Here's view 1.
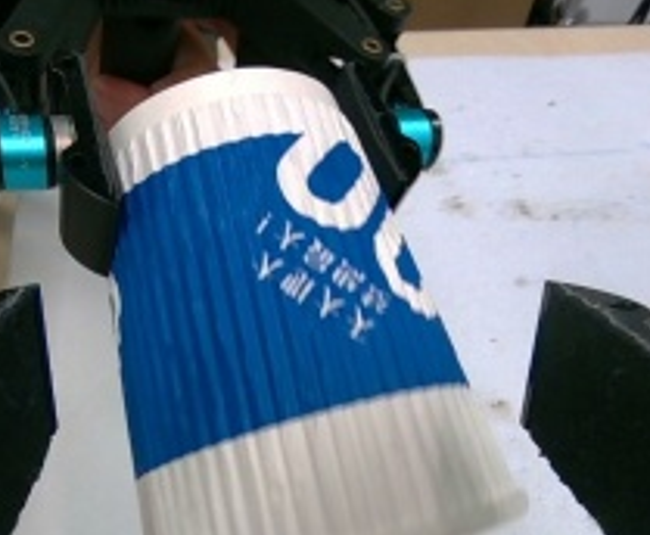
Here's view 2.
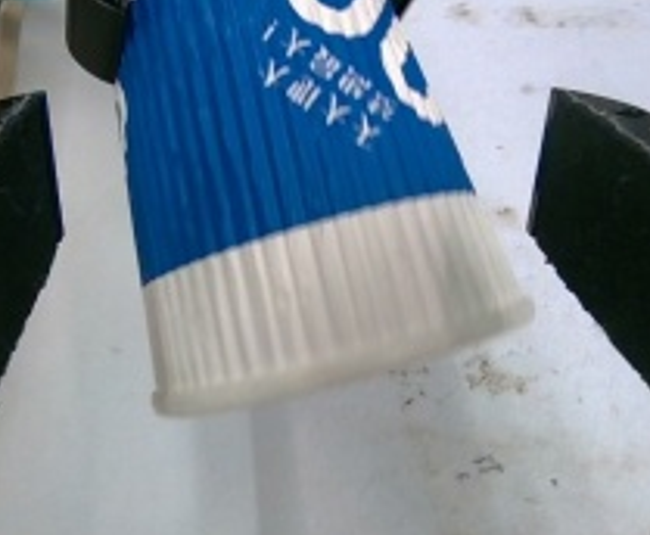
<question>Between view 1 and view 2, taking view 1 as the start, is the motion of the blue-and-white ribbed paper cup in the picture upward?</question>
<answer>yes</answer>
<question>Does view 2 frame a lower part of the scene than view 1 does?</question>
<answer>yes</answer>
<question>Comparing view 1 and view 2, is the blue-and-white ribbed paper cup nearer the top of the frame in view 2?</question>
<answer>yes</answer>
